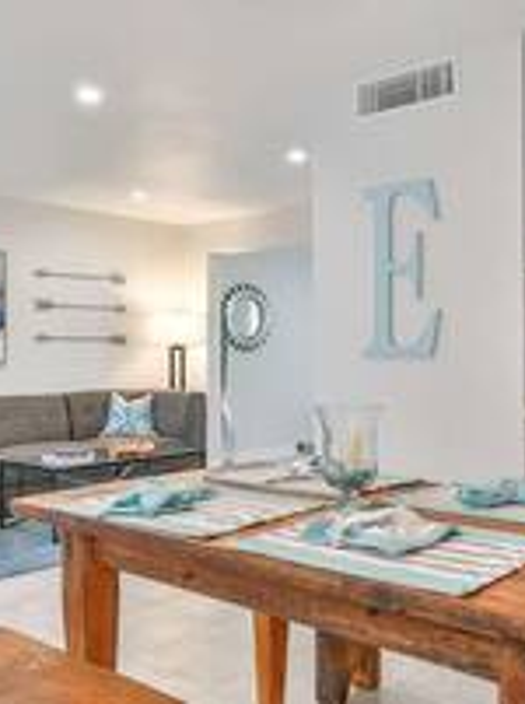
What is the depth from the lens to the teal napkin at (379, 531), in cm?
149.3
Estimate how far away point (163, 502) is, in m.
1.84
